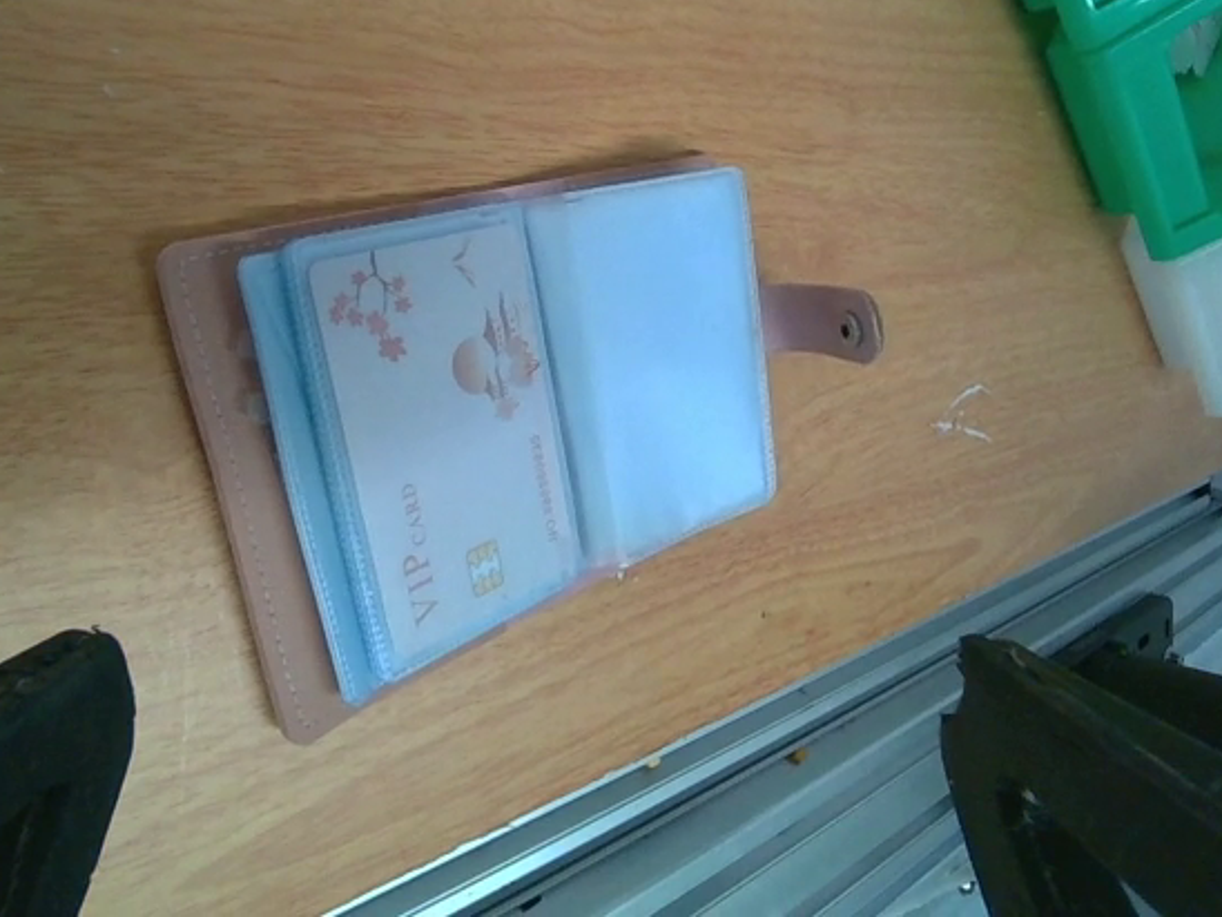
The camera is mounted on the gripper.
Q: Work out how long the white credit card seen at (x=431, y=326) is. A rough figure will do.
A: about 88 mm
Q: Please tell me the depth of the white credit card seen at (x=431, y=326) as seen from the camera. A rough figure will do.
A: about 186 mm
